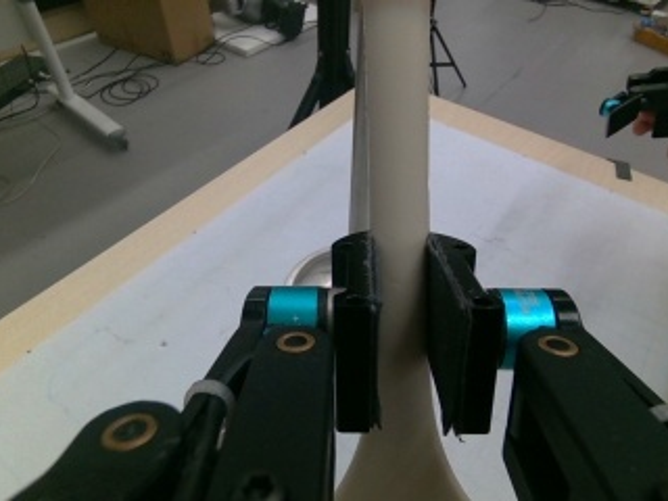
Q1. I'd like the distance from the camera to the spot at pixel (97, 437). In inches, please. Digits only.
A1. 2.1

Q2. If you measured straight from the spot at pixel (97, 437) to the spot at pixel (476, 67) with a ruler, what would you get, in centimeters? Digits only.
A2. 248.6

